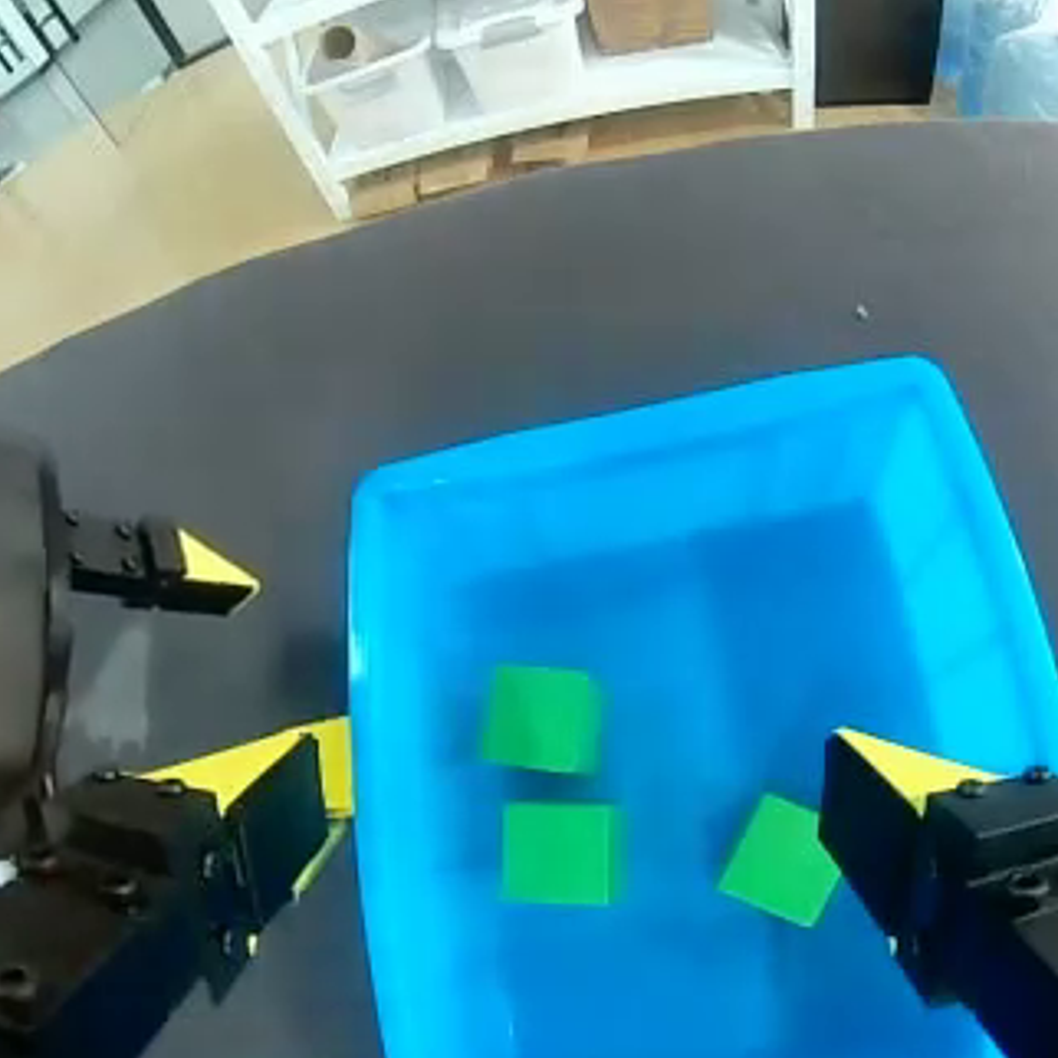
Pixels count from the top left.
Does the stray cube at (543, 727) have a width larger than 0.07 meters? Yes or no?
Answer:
No.
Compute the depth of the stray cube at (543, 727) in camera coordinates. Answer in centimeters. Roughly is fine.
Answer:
Roughly 19 centimeters.
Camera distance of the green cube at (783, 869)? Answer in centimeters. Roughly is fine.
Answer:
Roughly 16 centimeters.
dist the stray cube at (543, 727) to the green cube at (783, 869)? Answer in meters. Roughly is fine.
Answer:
Roughly 0.08 meters.
